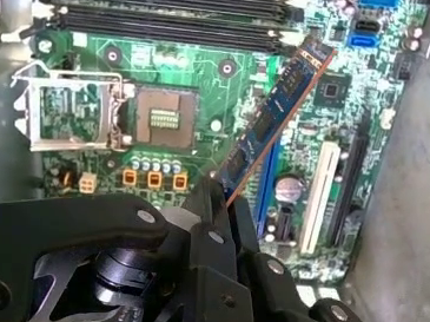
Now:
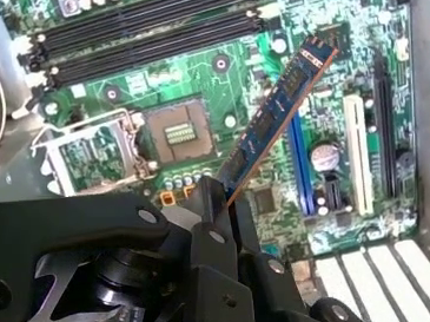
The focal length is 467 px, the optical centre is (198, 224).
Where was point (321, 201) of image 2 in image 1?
[271, 228]
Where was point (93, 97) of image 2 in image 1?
[92, 51]
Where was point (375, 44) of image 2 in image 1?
[366, 105]
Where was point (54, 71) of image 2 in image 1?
[63, 10]
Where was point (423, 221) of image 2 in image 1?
[350, 275]
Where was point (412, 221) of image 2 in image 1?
[341, 272]
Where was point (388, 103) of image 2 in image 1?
[359, 161]
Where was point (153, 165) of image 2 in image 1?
[127, 140]
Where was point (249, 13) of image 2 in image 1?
[270, 32]
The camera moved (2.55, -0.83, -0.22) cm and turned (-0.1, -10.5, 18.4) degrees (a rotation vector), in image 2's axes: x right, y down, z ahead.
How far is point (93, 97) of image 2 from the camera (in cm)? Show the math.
In image 1: (92, 51)
Lens distortion: small
Corrected for the turn = (92, 51) rotated by (0.1, 10.5, -18.4) degrees = (131, 84)
Shift in x = 131 − 93 = 38 px
Pixels from centre = 131 − 198 = -67 px
Depth = (focal length × move right − pixels from centre × move ahead) / shift = (467 × 2.55 − (-67) × (-0.22)) / 38 = (1190.85 − 14.74) / 38 = 1176.11 / 38 = 31.0 cm
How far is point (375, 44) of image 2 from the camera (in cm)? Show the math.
In image 1: (366, 105)
Lens distortion: small
Corrected for the turn = (366, 105) rotated by (0.1, 10.5, -18.4) degrees = (417, 30)
Shift in x = 417 − 375 = 42 px
Pixels from centre = 417 − 198 = 219 px
Depth = (focal length × move right − pixels from centre × move ahead) / shift = (467 × 2.55 − 219 × (-0.22)) / 42 = (1190.85 − (-48.18)) / 42 = 1239.03 / 42 = 29.5 cm
